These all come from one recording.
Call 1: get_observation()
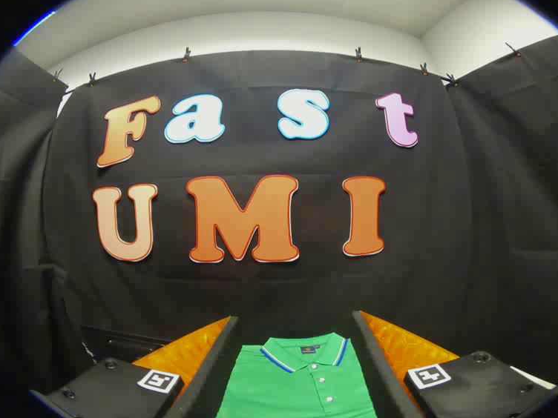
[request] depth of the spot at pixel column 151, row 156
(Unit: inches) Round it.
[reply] 31in.
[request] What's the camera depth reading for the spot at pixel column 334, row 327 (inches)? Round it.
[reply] 33in.
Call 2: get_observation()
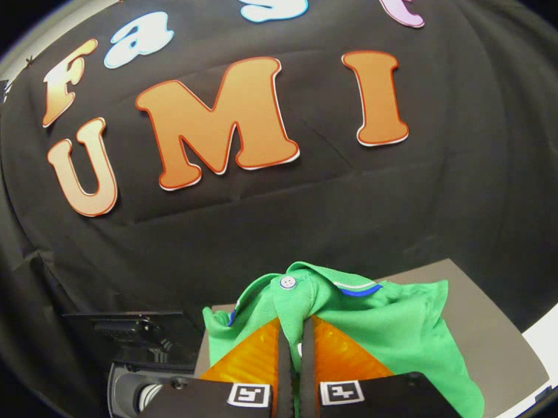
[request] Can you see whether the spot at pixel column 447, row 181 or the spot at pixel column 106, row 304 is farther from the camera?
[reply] The spot at pixel column 106, row 304.
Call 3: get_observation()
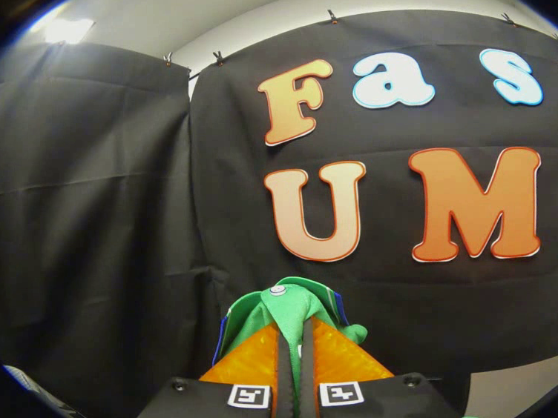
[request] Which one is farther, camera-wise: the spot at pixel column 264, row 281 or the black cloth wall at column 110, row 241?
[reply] The spot at pixel column 264, row 281.
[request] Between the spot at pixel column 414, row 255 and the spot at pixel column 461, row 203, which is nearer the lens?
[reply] The spot at pixel column 461, row 203.
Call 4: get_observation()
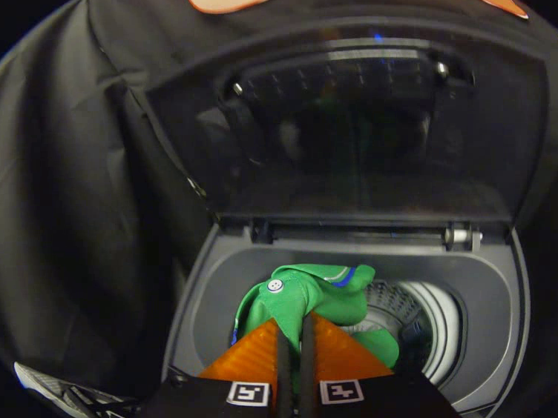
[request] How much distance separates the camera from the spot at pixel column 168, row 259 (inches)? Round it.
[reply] 29in.
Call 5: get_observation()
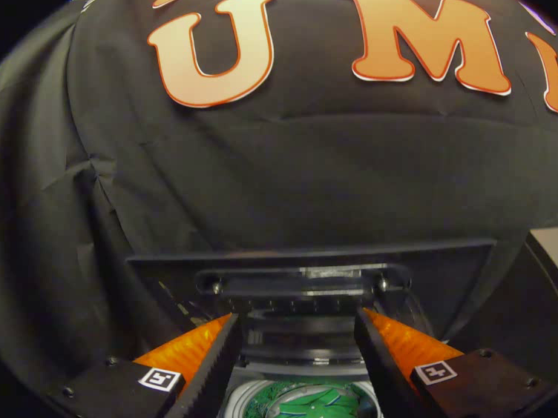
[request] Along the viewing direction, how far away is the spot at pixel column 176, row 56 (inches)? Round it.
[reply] 15in.
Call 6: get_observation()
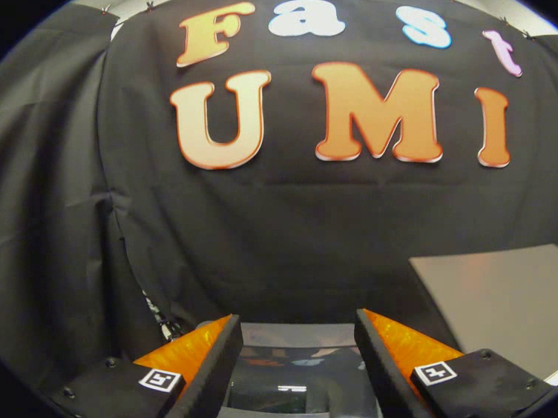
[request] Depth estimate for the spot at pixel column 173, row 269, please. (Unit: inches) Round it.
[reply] 32in.
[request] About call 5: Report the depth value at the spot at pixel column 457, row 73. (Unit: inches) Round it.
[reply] 11in.
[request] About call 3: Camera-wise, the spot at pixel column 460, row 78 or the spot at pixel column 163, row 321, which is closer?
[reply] The spot at pixel column 460, row 78.
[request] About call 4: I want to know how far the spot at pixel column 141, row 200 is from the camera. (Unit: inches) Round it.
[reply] 25in.
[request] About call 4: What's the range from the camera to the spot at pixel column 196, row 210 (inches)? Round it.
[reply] 32in.
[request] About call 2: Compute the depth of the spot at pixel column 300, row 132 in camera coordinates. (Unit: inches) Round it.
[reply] 22in.
